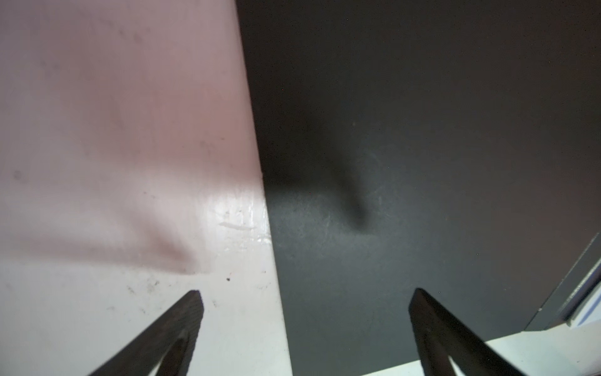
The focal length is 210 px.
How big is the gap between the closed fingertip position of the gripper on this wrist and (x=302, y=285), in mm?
26

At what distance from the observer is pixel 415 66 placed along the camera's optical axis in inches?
3.05

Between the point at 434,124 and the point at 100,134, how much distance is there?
0.12 meters

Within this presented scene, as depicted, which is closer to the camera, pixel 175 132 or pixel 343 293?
pixel 175 132

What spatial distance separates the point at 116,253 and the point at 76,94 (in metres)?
0.06

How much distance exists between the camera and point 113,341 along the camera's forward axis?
11.3cm

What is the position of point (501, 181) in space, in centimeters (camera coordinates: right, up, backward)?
(10.7, 0.2, -11.2)

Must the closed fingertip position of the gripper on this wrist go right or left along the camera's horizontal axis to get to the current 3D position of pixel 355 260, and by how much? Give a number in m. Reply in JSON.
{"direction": "right", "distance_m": 0.031}

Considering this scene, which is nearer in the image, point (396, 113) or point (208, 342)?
point (396, 113)

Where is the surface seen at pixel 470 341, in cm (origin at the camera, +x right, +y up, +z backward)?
(5.3, -4.6, -6.5)

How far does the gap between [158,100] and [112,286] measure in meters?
0.09

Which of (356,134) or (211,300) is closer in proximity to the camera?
(356,134)

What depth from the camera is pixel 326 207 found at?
0.323ft

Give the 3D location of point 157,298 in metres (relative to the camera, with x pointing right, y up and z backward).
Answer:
(-0.073, -0.054, -0.106)

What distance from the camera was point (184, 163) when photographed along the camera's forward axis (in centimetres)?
7.8

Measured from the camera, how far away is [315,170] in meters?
0.09

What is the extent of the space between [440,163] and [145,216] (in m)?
0.13

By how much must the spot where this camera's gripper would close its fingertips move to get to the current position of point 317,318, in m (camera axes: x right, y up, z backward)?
(0.011, -0.030, -0.042)

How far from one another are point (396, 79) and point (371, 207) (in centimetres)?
5.4

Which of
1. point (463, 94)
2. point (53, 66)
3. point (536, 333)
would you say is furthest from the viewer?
point (536, 333)

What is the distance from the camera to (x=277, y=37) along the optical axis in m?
0.07

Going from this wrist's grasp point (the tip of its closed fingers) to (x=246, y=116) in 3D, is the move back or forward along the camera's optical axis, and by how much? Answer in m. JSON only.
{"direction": "back", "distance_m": 0.019}

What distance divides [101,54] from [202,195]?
5.0cm

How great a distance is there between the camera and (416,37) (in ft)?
0.24

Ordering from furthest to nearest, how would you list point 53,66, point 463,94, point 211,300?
point 211,300, point 463,94, point 53,66

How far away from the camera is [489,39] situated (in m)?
0.08

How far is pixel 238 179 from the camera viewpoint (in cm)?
8.5
